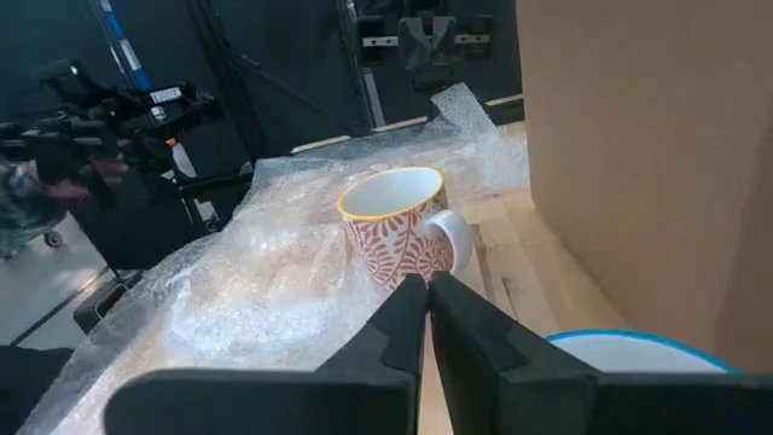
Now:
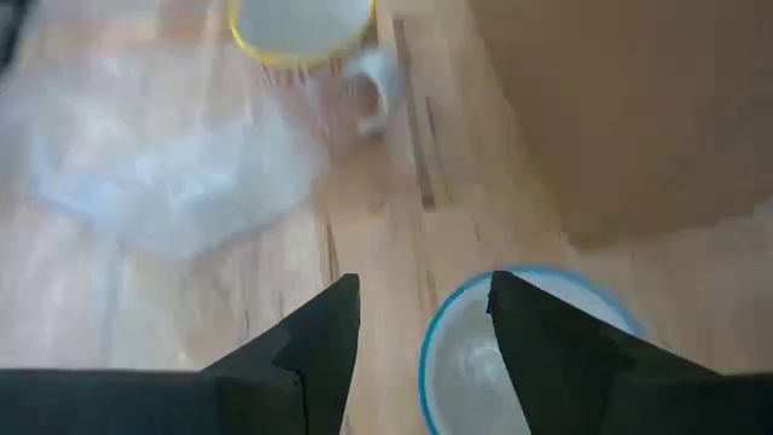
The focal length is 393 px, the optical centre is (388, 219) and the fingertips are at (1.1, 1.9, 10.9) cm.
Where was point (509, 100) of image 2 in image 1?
[585, 272]
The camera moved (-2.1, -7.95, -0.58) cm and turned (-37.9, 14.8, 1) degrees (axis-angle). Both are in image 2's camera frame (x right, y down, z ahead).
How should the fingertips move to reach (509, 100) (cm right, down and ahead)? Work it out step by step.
In image 1: (585, 272)
Lens distortion: small
With the camera's turn undone = (585, 272) rotated by (37.9, -14.8, -1) degrees = (484, -6)
Shift in y = -6 - 100 = -106 px
Pixels from centre = -6 - 219 = -225 px
Depth = (focal length * move down - pixels from centre * move ahead) / shift = (393 * (-7.95) - (-225) * (-0.58)) / (-106) = (-3124.35 - 130.5) / (-106) = -3254.85 / (-106) = 30.7 cm
Right of the camera = (x - centre x) * depth / focal length = (509 - 388) * 30.7 / 393 = 9.5 cm
Down from the camera = (y - centre y) * depth / focal length = (100 - 219) * 30.7 / 393 = -9.3 cm
Offset = (right, down, depth) - fingertips = (9.5, -9.3, 30.7) - (1.1, 1.9, 10.9) = (8.4, -11.2, 19.8) cm
If I closed now, would that point be between the fingertips? no
